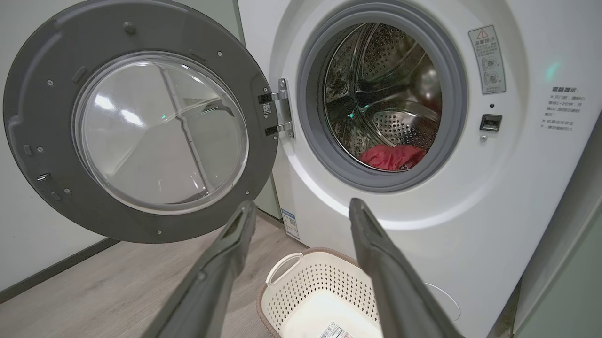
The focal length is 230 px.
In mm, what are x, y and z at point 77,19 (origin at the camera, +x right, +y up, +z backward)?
(-324, 219, -313)

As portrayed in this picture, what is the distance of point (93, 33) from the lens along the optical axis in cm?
32.6

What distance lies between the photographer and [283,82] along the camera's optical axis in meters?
0.518

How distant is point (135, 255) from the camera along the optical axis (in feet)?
2.928

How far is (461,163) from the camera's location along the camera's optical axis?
1.133ft

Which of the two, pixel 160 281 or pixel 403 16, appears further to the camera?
pixel 160 281

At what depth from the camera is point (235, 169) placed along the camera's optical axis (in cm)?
50.5

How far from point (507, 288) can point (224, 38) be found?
648 mm

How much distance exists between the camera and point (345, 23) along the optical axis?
0.366 m

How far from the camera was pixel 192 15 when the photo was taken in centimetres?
37.4

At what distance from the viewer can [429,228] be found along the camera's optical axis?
0.413 metres

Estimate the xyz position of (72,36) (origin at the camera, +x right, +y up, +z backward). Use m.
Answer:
(-0.333, 0.196, -0.315)

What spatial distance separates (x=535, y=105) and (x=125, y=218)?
64.4 cm

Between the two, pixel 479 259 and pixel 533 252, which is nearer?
pixel 533 252

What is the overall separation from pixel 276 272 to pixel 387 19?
1.790 ft

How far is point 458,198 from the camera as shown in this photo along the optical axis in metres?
0.368

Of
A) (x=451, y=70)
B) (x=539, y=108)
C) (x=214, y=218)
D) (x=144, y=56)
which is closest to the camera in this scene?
(x=539, y=108)

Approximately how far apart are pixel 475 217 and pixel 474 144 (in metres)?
0.116

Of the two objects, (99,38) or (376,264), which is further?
(99,38)

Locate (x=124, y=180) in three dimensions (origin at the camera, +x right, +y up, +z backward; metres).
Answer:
(-0.310, -0.019, -0.399)

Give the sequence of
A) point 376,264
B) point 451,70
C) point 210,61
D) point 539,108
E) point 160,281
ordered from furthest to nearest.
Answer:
point 160,281 > point 210,61 > point 451,70 > point 539,108 > point 376,264

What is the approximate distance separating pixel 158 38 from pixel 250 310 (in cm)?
65.3

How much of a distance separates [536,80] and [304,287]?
0.595 meters
